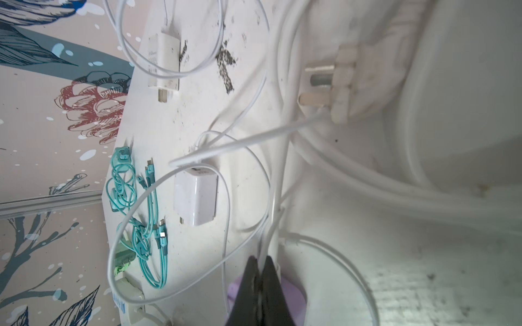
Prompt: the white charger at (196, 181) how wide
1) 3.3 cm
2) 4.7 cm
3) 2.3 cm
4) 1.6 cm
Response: 2)

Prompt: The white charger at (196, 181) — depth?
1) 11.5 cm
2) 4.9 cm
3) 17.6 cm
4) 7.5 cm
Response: 3)

